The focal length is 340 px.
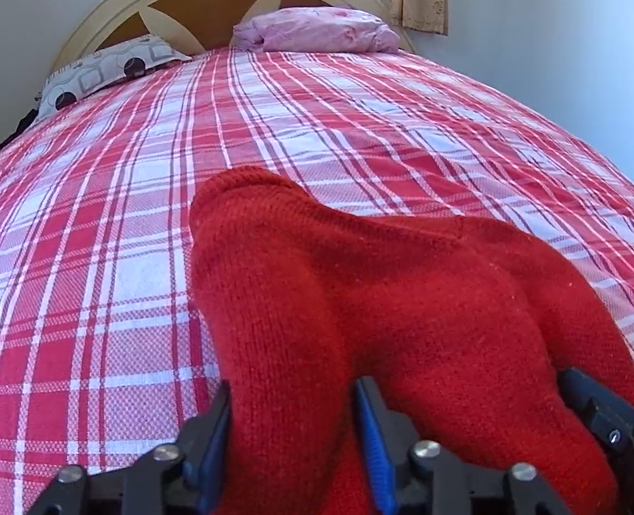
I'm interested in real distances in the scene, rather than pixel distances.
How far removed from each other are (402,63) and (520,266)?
1013 mm

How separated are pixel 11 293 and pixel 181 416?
0.684 ft

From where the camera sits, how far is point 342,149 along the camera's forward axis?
1.129ft

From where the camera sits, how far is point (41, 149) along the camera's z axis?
507 millimetres

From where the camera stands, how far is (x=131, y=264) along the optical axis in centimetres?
21.7

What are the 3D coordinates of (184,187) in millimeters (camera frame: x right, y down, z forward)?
(-123, -70, 295)

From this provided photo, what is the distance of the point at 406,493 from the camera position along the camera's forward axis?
0.060m

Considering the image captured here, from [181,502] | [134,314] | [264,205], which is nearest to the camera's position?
[181,502]

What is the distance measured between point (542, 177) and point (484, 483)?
0.402 metres

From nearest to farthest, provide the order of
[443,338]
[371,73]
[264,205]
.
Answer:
[443,338] → [264,205] → [371,73]

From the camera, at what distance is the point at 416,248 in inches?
5.87

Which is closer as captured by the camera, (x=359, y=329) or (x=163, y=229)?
(x=359, y=329)

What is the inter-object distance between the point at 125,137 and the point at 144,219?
0.901 ft

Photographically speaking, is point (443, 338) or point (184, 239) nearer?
point (443, 338)

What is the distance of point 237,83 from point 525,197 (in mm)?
600

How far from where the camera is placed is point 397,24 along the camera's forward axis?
1361 mm

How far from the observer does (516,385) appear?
0.097 meters

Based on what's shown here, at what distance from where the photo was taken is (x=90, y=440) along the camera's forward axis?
0.396 ft

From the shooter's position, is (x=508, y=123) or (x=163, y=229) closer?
(x=163, y=229)

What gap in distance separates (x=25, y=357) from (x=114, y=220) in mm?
145

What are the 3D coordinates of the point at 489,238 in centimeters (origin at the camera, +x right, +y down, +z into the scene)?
(9.7, -1.3, 17.0)

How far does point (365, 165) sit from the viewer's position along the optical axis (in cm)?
31.9

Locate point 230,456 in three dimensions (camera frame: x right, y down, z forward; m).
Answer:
(-0.024, 0.056, 0.080)
